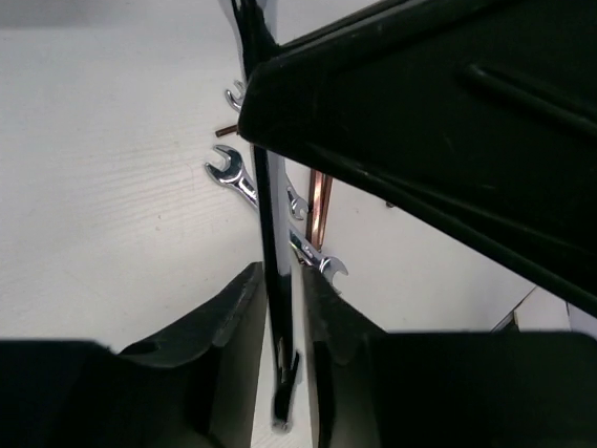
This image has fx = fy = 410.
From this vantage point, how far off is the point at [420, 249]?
17.8 inches
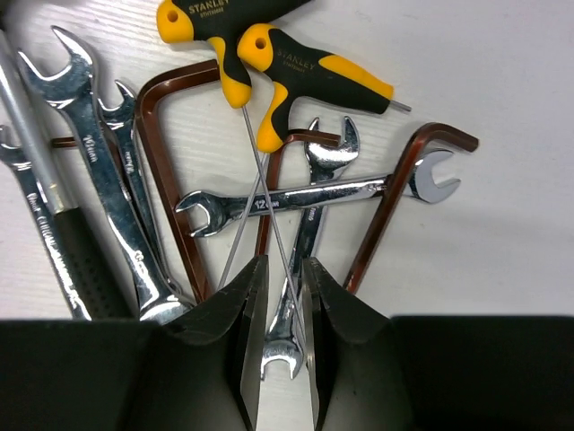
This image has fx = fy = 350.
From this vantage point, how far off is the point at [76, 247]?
7.0 inches
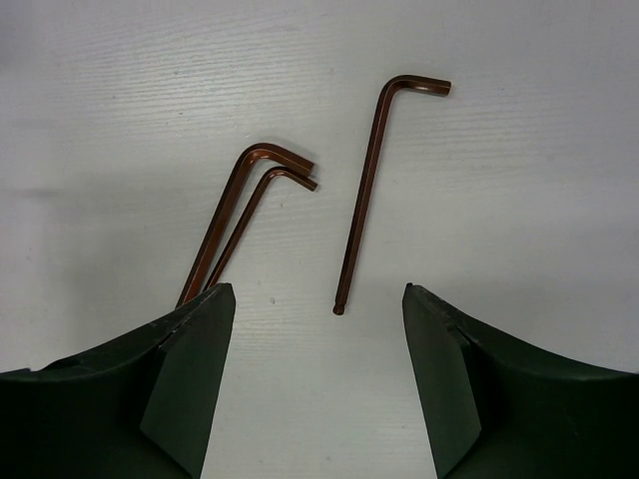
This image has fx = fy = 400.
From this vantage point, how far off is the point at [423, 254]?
10.0 inches
